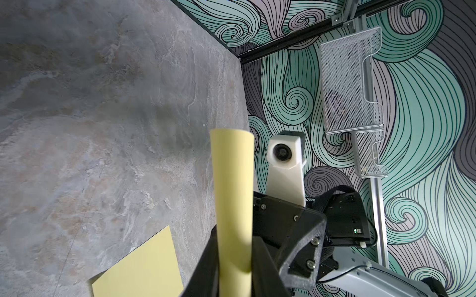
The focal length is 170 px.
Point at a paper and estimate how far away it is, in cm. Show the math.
Position in the image: (144, 274)
Endpoints: (98, 278), (176, 260)
Apparent size = √((176 − 98)² + (278 − 260)²) = 80 px
True size ≈ 11.8 cm
Distance = focal length × true size / apparent size = 170 × 11.8 / 80 = 25.1 cm
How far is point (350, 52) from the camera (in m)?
0.51
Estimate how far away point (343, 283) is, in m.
0.27
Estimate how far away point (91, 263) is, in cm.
19.5
